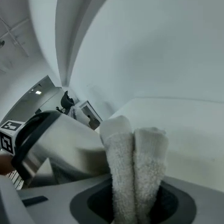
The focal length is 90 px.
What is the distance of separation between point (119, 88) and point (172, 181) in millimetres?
674

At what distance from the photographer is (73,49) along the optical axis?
92.2 cm

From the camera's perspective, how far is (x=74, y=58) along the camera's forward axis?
1044 millimetres

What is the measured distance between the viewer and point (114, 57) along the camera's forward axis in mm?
509

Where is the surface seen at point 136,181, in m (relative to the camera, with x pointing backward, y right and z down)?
(-0.060, 0.018, 0.056)

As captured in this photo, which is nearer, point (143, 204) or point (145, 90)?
point (143, 204)

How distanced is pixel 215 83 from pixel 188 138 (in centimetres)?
20.7

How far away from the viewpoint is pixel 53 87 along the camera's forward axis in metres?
3.707

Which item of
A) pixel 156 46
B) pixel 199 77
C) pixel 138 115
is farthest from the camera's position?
pixel 138 115

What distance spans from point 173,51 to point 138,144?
33.9cm

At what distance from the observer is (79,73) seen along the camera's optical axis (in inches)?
48.78

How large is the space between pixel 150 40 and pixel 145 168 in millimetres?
401

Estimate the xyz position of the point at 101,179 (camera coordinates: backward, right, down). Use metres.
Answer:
(-0.073, -0.013, 0.062)

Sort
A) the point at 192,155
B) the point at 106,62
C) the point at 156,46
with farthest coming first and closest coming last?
1. the point at 106,62
2. the point at 156,46
3. the point at 192,155

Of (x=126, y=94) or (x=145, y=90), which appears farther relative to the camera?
(x=126, y=94)

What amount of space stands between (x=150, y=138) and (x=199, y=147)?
0.183 m

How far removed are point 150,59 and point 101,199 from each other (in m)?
0.438

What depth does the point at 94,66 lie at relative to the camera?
30.90 inches

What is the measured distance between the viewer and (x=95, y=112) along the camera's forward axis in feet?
6.926

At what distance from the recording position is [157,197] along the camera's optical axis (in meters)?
0.053

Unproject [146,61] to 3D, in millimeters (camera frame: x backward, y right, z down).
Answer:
(-360, 138, -223)

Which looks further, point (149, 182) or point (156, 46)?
point (156, 46)

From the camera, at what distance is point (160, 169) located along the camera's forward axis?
58 mm
